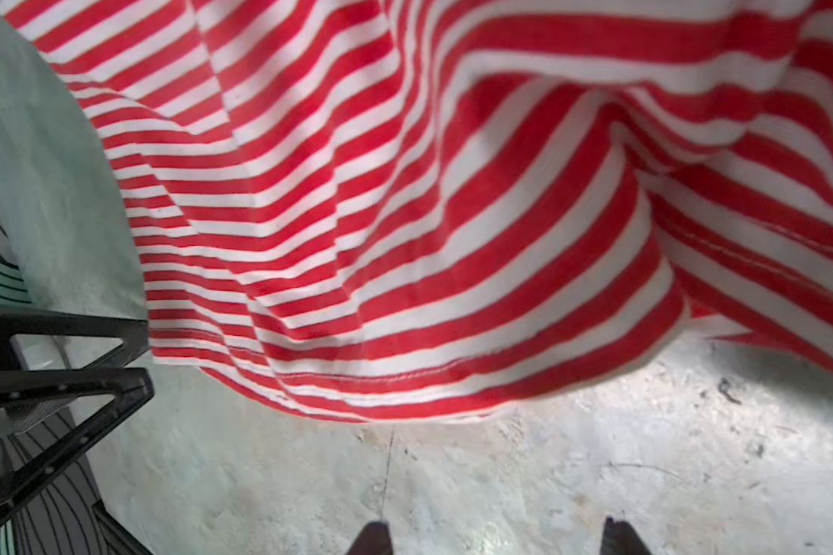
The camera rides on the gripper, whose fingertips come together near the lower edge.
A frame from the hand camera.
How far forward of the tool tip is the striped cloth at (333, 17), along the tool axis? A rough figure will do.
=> 8cm
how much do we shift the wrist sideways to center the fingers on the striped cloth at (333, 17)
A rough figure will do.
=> 4cm to the left
